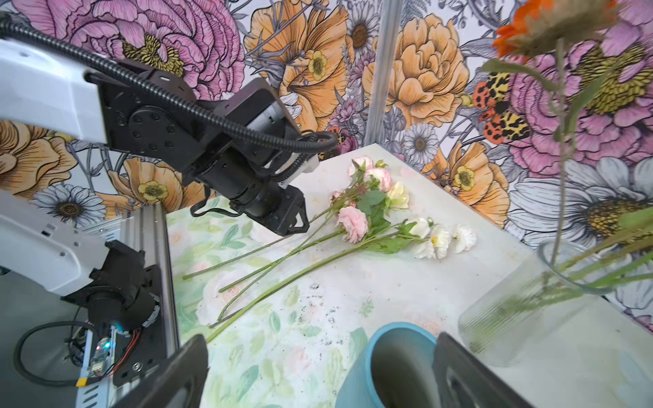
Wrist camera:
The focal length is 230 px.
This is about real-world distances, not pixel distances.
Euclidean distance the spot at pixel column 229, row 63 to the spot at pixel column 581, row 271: 69.0 centimetres
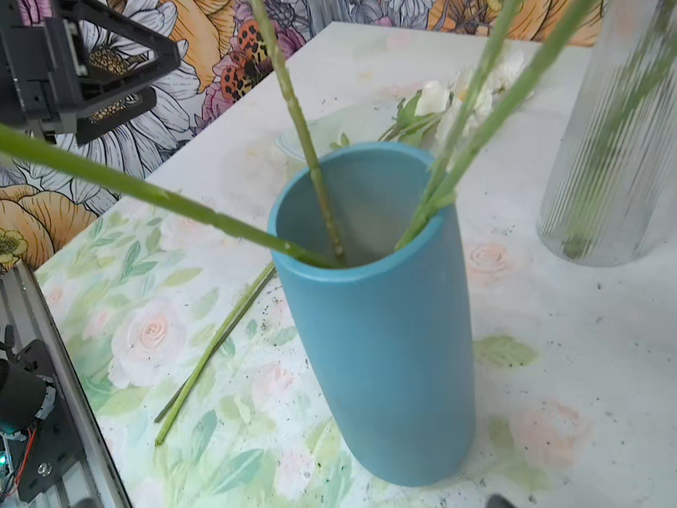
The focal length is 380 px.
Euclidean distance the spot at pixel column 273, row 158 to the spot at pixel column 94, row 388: 37.4 centimetres
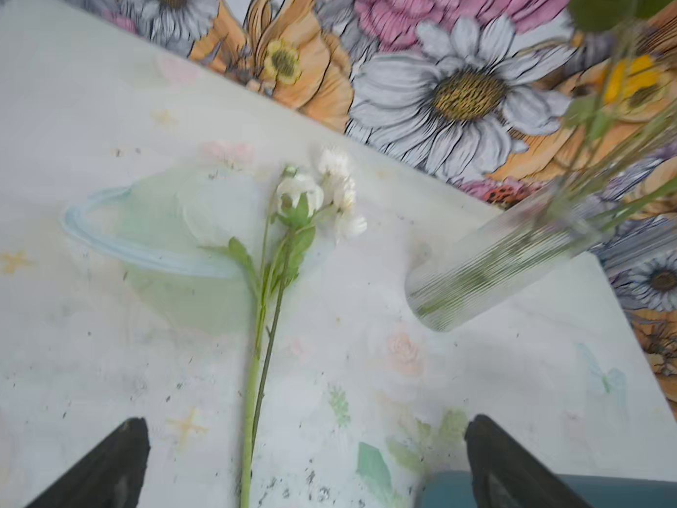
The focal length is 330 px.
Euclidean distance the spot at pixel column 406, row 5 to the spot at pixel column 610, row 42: 28.4 centimetres
